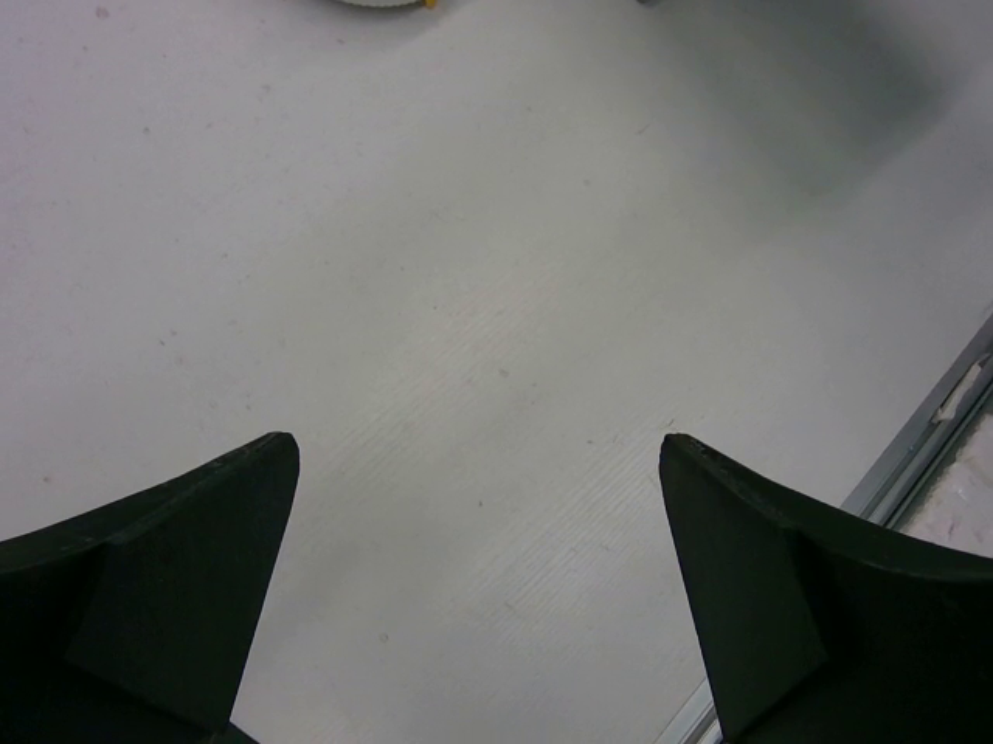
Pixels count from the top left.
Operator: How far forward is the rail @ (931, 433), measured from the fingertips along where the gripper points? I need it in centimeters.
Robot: 15.5 cm
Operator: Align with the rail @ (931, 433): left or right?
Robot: Right
